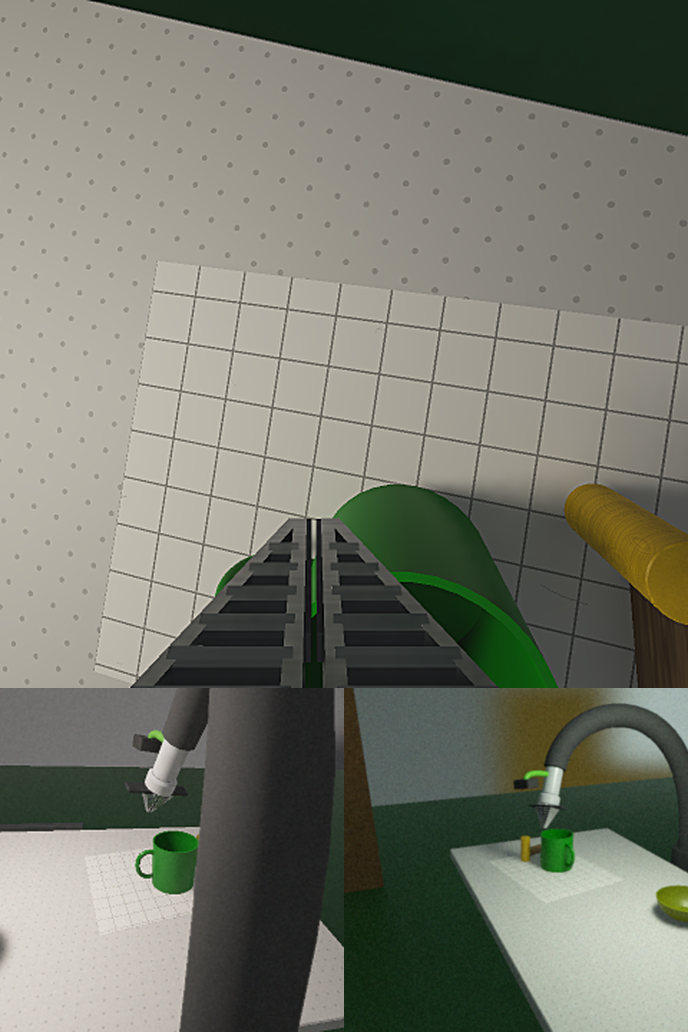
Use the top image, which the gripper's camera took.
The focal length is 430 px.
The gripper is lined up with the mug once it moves 4.6 cm right and 4.4 cm down.
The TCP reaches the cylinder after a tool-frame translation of 11.8 cm right, 4.3 cm down and 3.3 cm forward.
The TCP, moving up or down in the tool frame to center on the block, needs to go 11.9 cm down.
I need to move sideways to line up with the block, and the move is 16.3 cm right.
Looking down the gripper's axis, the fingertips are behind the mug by 3.3 cm.
